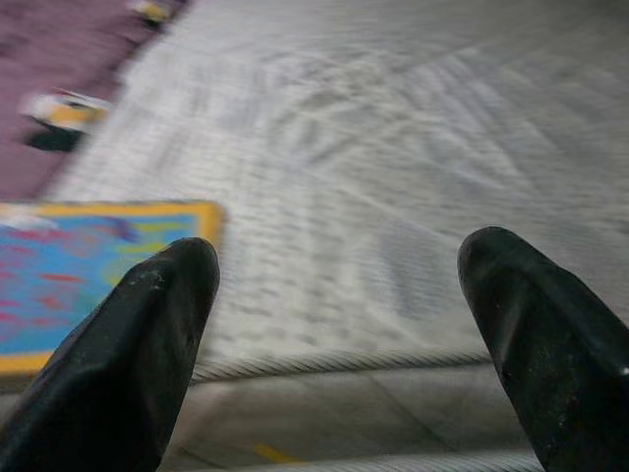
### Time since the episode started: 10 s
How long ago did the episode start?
The episode started 10 s ago.

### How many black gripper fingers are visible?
There are two black gripper fingers.

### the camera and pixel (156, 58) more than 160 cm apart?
nope

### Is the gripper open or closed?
It is open.

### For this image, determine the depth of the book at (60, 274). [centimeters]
~27.2 cm

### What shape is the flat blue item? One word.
Rectangular

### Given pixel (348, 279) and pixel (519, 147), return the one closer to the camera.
pixel (348, 279)

